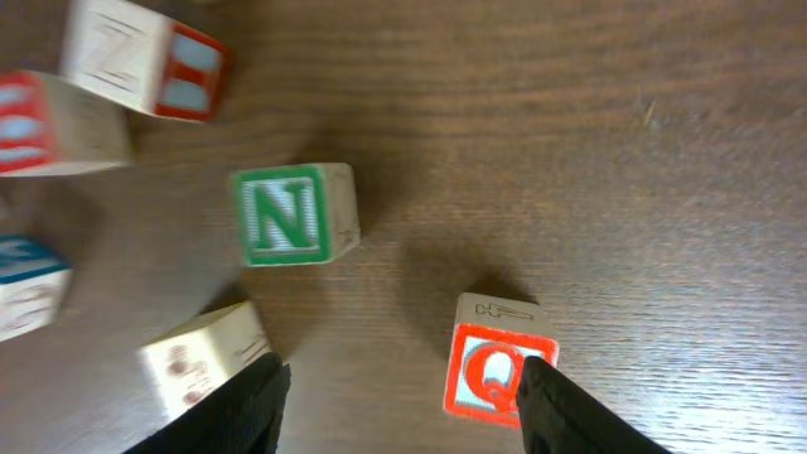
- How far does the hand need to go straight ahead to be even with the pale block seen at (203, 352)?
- 3.5 centimetres from the fingertips.
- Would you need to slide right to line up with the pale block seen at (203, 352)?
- no
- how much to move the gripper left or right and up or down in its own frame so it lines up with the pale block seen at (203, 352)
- Move 6.6 centimetres to the left and 2.5 centimetres down.
